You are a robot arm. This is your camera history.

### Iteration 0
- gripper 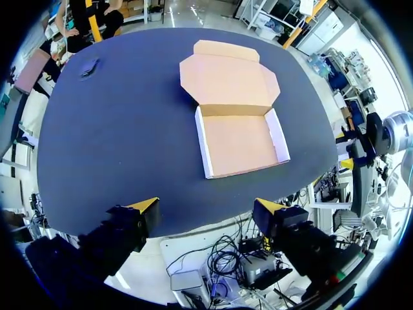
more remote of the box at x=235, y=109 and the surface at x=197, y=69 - the box at x=235, y=109

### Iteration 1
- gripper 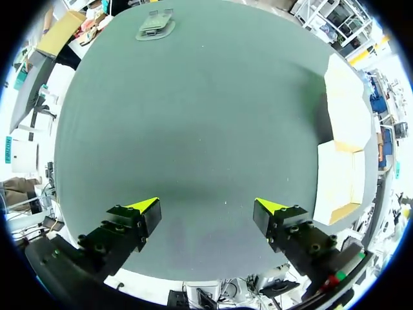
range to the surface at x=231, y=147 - 17.6 centimetres
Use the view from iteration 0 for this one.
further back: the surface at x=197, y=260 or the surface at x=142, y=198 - the surface at x=197, y=260
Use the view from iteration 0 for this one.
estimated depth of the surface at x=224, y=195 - 27.0 centimetres
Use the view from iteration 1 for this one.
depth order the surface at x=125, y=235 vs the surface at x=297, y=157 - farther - the surface at x=297, y=157
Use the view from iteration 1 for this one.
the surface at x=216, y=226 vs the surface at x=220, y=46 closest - the surface at x=216, y=226
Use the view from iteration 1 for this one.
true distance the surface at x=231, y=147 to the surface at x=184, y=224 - 12.0 centimetres
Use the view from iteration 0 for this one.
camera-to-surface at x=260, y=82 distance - 29.5 centimetres
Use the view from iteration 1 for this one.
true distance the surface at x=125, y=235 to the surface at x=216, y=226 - 13.8 centimetres
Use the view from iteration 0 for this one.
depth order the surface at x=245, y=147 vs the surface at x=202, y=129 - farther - the surface at x=245, y=147
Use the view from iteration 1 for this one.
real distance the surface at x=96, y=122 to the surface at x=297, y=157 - 32.9 centimetres
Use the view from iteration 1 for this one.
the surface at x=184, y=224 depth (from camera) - 16.3 centimetres
